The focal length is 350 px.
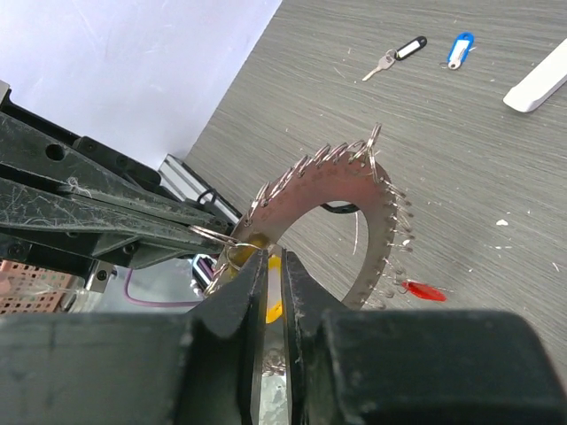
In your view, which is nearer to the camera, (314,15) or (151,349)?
(151,349)

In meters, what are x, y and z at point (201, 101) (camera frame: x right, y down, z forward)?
(-0.176, -0.263, 0.792)

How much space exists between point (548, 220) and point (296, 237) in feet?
1.03

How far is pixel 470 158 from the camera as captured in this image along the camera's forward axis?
41.9 cm

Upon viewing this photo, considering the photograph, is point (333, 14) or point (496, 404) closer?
point (496, 404)

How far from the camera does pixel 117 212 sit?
151 mm

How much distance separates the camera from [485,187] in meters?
0.40

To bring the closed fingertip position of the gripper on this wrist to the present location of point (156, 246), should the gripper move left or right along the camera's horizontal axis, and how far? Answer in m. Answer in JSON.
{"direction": "left", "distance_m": 0.066}

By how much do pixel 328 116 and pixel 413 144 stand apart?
0.515ft

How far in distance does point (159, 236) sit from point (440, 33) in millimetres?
516

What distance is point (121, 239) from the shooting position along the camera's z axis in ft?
0.57

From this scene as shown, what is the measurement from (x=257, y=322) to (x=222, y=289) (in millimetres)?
16

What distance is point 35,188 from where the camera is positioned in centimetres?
15.0

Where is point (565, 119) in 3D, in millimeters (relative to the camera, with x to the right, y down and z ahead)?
(310, -106, 372)

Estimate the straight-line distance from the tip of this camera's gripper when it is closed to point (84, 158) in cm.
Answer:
9.5

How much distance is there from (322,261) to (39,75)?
0.57 m

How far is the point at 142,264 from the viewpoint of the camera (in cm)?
19.8

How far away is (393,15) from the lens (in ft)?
1.79

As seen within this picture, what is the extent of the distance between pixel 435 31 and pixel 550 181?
27.1cm

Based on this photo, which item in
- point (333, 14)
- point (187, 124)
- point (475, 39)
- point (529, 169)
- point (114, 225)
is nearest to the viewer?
point (114, 225)

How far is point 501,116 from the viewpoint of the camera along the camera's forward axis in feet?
1.35

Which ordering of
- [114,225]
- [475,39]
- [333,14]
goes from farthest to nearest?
[333,14] > [475,39] > [114,225]

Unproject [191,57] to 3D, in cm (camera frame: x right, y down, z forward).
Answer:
(-18.3, -33.6, 72.9)

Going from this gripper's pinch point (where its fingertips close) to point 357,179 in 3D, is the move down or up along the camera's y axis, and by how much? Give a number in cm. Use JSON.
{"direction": "up", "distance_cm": 3.7}

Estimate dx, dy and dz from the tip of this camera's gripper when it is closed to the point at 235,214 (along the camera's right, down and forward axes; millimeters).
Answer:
(-76, -21, 480)

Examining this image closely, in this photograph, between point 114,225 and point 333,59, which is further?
point 333,59

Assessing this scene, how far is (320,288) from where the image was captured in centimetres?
10.0
